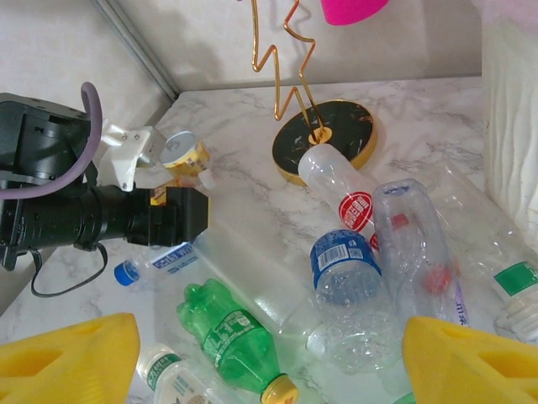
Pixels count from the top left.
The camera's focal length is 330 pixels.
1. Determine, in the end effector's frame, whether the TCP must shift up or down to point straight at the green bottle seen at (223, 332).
Go down.
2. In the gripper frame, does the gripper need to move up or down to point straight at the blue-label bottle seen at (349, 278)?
Move the gripper down.
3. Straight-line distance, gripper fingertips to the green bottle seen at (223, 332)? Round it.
It measures 24 centimeters.
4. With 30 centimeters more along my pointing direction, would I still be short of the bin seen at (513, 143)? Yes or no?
no
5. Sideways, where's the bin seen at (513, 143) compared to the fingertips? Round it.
About 16 centimeters right.
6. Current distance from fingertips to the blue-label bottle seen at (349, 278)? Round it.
Approximately 21 centimeters.
